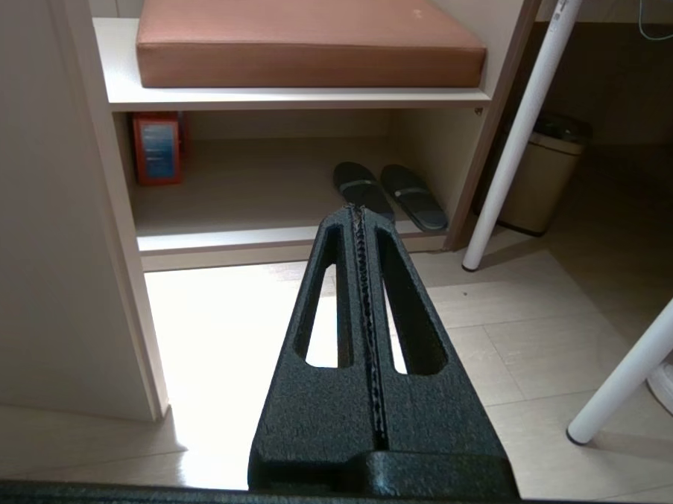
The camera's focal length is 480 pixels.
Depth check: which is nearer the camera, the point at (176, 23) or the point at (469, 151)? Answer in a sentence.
Looking at the point at (176, 23) and the point at (469, 151), what sits nearer the lens is the point at (176, 23).
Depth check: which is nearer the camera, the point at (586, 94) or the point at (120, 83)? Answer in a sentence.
Looking at the point at (586, 94) and the point at (120, 83), what sits nearer the lens is the point at (120, 83).
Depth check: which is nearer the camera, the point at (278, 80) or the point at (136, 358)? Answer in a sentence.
Looking at the point at (278, 80) and the point at (136, 358), what sits nearer the lens is the point at (136, 358).
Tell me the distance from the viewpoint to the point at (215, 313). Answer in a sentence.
From where the picture was taken, the point at (215, 313) is about 104.8 cm away.
